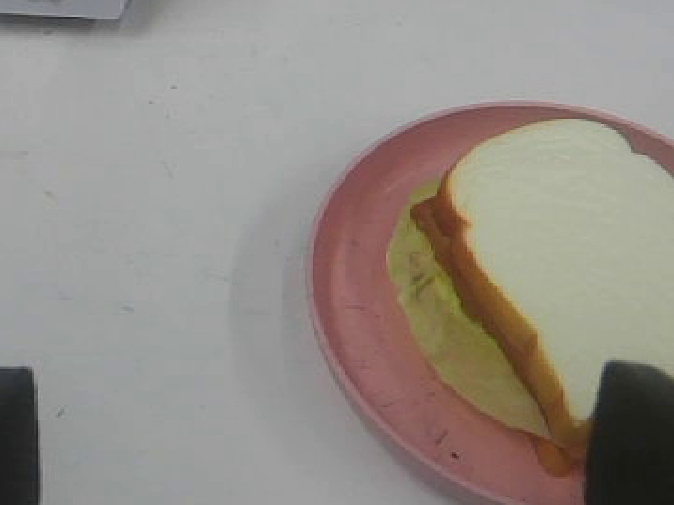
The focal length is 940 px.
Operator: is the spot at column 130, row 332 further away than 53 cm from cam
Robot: no
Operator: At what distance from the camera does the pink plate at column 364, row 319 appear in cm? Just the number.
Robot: 41.4
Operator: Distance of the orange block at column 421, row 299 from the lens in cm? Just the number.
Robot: not in frame
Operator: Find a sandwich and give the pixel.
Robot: column 609, row 274
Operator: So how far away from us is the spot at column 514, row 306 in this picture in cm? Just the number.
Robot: 36.7
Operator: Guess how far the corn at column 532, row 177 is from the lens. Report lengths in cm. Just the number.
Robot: no corn in view
